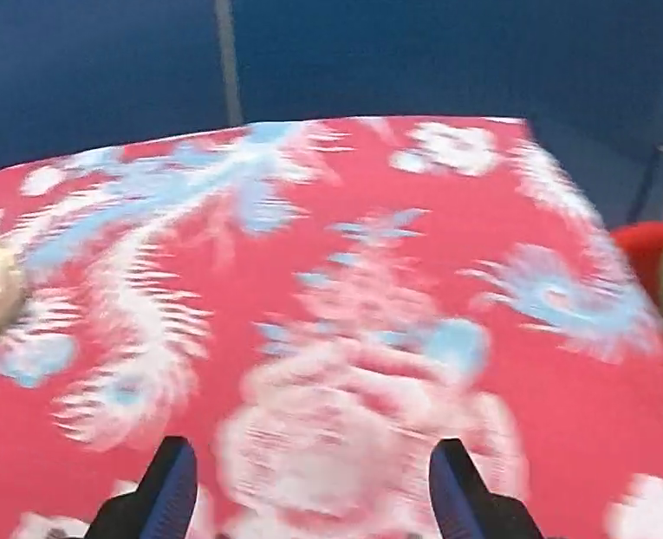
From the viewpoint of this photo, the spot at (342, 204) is 0.306 m away.
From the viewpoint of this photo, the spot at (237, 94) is 0.589 m away.
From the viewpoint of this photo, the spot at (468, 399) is 0.202 m away.
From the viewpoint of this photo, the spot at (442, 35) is 0.628 m away.
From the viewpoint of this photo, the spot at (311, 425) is 0.196 m away.
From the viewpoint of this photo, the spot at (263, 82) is 0.590 m away.
